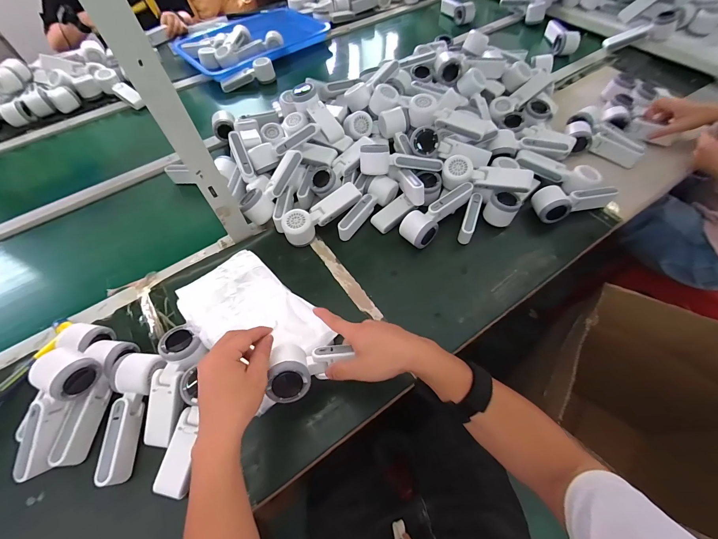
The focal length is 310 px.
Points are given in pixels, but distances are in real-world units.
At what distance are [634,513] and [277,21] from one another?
155.6cm

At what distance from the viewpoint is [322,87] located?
0.760 meters

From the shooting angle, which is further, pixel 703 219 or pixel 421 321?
pixel 703 219

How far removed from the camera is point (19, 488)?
0.433m

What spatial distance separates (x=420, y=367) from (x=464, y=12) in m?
1.268

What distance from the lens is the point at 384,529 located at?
1.681 ft

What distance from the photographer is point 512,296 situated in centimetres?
55.4

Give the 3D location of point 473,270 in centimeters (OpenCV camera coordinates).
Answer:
(21.8, 0.1, 59.2)

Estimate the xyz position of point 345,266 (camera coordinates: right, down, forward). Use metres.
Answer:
(-0.026, -0.006, 0.598)

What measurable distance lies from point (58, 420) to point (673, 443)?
1531mm

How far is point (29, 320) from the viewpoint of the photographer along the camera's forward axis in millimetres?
1223

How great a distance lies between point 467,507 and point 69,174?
2.462 m

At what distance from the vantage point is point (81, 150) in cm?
180.2

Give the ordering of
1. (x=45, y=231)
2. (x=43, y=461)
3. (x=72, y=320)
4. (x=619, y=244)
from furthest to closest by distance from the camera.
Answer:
1. (x=45, y=231)
2. (x=619, y=244)
3. (x=72, y=320)
4. (x=43, y=461)

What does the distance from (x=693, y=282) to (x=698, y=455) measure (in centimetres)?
55.1

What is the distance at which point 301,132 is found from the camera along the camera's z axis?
2.115 feet

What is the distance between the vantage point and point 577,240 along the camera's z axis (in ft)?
1.994

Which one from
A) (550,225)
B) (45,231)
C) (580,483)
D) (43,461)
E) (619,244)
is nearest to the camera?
(580,483)

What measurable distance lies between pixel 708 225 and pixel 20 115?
1783 mm

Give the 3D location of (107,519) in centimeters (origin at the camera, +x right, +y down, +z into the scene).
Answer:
(-33.2, 32.9, 41.1)

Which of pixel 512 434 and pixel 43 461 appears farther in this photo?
pixel 43 461

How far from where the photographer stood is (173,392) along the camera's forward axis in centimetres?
43.9

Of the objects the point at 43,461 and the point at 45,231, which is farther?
the point at 45,231
